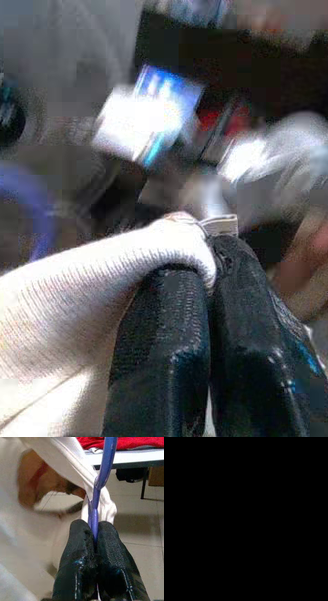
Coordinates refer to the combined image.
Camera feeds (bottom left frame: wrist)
The straight-line distance between the surface at (148, 537) and the surface at (91, 442) is 30 in.
The surface at (159, 548) and the surface at (112, 447) are 39 in apart.
The scene depth at the surface at (163, 532) is 38 in.
